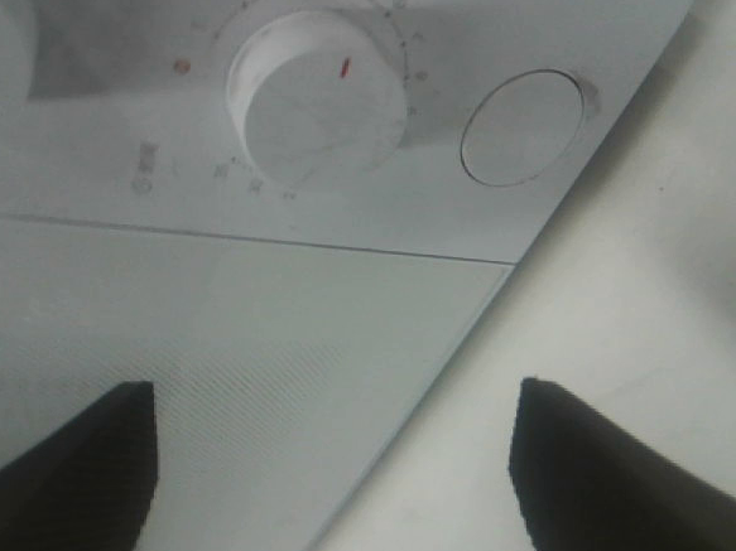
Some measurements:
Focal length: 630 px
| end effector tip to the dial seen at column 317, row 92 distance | 66 mm. |
